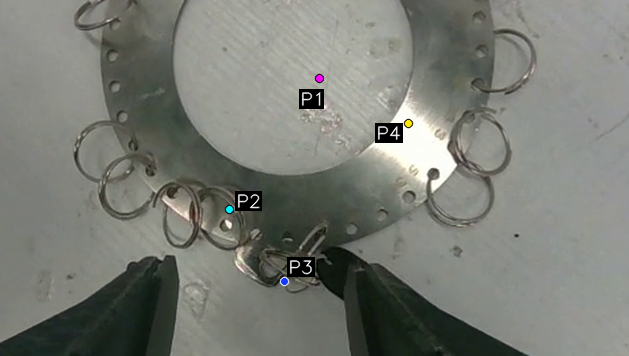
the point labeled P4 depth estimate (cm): 20.6
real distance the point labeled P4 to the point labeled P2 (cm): 7.1
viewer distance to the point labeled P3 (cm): 20.8
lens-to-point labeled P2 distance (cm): 20.8
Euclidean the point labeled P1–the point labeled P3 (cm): 7.4
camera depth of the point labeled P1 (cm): 20.8
